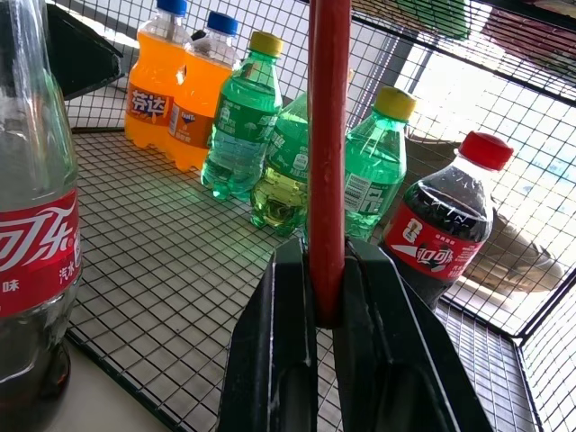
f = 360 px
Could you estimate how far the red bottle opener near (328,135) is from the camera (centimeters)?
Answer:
7.2 cm
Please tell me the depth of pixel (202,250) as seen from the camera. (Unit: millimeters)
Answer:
285 mm
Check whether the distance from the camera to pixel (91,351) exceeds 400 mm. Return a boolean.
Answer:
false
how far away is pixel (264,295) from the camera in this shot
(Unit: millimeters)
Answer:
69 mm
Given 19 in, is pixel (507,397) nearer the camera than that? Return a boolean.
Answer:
true
